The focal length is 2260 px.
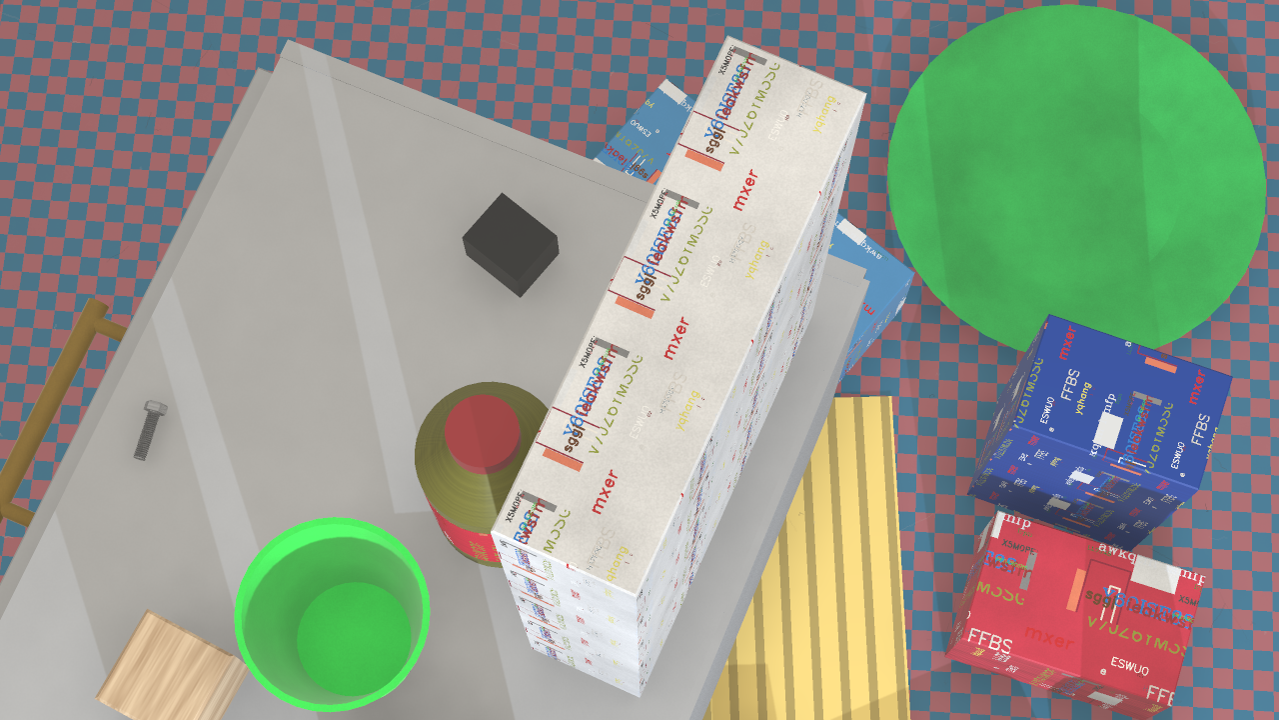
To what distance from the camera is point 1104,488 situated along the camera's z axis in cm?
118.9

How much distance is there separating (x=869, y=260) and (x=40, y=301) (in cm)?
48.8

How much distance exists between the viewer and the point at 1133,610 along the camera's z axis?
1.214m

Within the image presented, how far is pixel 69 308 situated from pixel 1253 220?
27.53 inches

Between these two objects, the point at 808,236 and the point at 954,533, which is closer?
the point at 808,236

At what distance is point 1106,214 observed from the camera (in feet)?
4.411

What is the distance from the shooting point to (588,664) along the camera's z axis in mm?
982

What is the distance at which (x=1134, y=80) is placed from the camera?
1.362m

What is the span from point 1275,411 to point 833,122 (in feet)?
2.025

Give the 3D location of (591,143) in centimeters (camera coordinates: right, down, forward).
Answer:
(-2.9, -13.0, 136.2)

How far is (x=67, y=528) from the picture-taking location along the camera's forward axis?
1035 mm

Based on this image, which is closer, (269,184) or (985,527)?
(269,184)

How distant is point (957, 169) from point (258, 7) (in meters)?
0.437

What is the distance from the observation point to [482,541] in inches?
38.16

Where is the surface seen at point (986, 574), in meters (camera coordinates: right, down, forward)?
(0.187, 0.115, 1.219)

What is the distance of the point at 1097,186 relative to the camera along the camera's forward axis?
134.9 centimetres

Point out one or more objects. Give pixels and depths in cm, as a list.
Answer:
- box [1075,616]: 121.3 cm
- bolt [149,427]: 104.0 cm

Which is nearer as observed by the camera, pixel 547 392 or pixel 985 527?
pixel 547 392
